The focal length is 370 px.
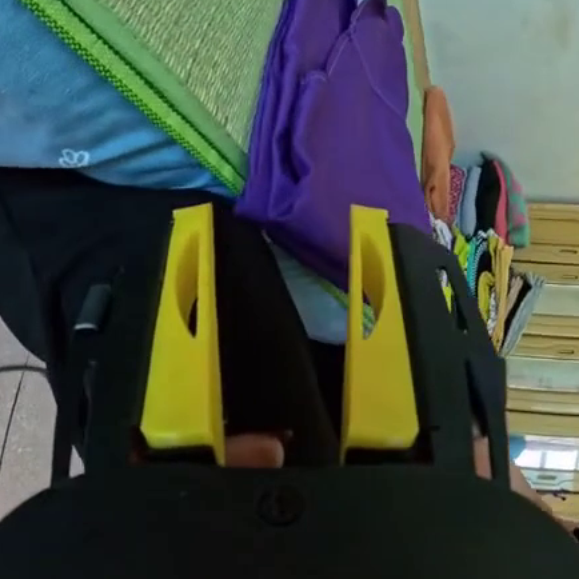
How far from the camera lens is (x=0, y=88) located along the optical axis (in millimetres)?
180

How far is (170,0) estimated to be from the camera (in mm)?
217

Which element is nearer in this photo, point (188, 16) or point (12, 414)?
point (188, 16)

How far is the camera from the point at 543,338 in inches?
94.67

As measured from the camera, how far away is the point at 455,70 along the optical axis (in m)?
1.675

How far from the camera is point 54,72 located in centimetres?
18.5

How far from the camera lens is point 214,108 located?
28.3cm

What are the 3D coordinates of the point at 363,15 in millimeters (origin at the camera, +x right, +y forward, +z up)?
(132, 520, 458)

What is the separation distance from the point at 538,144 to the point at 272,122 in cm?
243.2

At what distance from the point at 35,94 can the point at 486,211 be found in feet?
8.172

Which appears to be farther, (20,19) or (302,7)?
(302,7)

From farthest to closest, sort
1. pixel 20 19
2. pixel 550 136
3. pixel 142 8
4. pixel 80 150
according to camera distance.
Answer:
pixel 550 136
pixel 80 150
pixel 142 8
pixel 20 19

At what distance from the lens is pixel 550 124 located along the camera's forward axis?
1790 mm

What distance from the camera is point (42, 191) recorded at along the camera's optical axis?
1.129 feet

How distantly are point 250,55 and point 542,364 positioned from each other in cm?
295.5

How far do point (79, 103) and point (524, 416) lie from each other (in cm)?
309.7

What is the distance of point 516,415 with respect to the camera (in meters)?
2.448

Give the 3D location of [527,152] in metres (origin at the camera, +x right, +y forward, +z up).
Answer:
(1.606, 2.104, 0.847)

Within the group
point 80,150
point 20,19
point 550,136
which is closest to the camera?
point 20,19

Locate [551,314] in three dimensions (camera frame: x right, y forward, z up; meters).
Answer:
(1.927, 2.409, -0.250)

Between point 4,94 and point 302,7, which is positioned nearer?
point 4,94

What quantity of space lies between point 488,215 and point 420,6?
1.350m

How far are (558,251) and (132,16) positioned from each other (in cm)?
304.4
